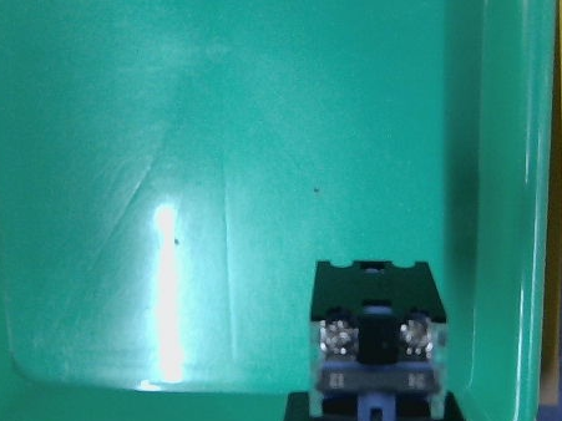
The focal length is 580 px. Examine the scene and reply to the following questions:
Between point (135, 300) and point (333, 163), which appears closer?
point (333, 163)

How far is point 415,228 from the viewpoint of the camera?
0.239m

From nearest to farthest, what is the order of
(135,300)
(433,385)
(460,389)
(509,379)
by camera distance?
(433,385) → (509,379) → (460,389) → (135,300)

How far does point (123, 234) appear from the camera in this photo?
261mm

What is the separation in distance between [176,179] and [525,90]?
0.474 ft

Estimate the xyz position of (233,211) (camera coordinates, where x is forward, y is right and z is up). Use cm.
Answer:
(25.1, -2.0, 0.0)

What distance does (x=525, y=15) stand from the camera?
0.647 ft

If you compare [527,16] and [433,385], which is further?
[527,16]

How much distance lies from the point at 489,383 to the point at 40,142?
0.216m

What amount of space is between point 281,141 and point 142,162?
0.199ft

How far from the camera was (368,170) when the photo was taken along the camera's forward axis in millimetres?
239

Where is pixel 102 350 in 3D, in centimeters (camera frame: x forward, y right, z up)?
(27.1, -8.1, -6.4)

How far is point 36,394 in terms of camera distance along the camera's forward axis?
0.901 feet

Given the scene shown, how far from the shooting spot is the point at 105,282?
265 mm

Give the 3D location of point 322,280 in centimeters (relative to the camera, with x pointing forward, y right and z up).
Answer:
(15.3, 1.1, -1.9)

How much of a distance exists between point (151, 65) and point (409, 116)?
109 mm

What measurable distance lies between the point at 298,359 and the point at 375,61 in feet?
0.433

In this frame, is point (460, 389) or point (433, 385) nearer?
point (433, 385)

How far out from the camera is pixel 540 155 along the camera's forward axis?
203 millimetres

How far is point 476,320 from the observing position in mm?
237

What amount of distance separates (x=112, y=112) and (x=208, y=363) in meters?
0.117

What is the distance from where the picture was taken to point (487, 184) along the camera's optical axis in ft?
0.743

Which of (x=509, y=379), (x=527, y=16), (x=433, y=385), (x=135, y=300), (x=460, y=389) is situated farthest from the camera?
(x=135, y=300)
